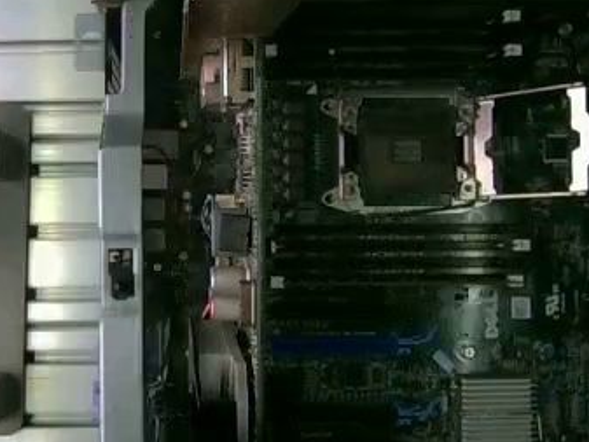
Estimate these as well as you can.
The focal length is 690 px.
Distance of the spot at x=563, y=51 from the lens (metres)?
0.449 m

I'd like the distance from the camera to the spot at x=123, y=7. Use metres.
0.282 m

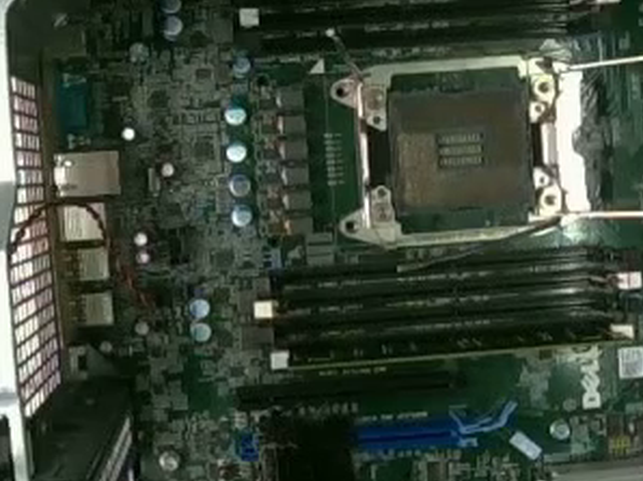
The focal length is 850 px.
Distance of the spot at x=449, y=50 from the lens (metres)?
0.354 m

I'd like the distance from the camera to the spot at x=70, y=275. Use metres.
0.329 m

